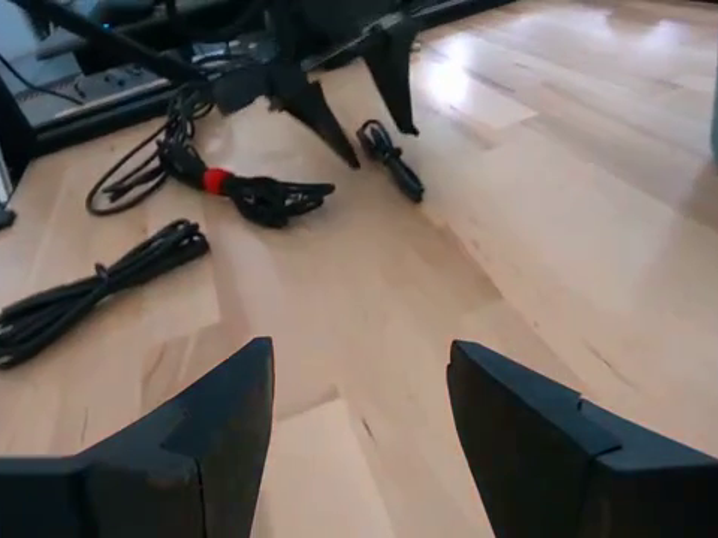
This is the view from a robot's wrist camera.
Input: From this vantage point, how far off is point (27, 262)?
Options: 14.3 in | 6.9 in
Output: 14.3 in
Input: How far away does point (443, 464) sit from the point where this was shot?
Options: 2.4 in | 7.3 in | 4.2 in | 1.4 in
Output: 7.3 in
Input: Does point (232, 395) fall at a range of less than 7 in from the camera?
Options: No | Yes
Output: Yes
